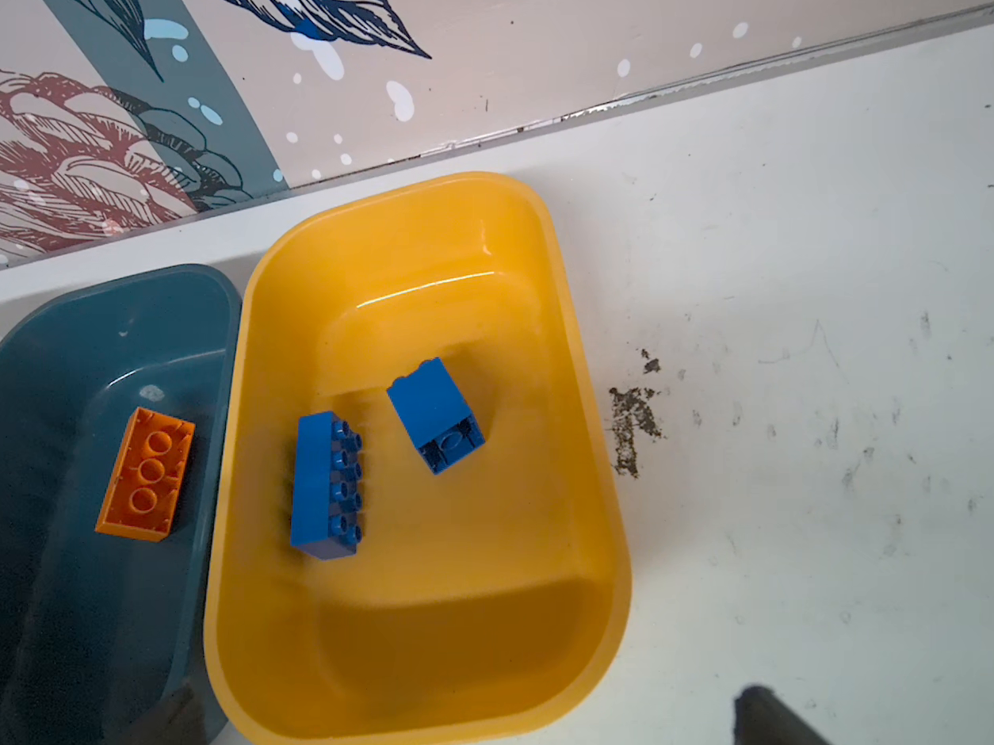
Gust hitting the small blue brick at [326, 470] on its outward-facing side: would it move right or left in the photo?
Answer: right
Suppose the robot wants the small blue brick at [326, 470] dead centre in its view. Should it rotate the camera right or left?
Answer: left
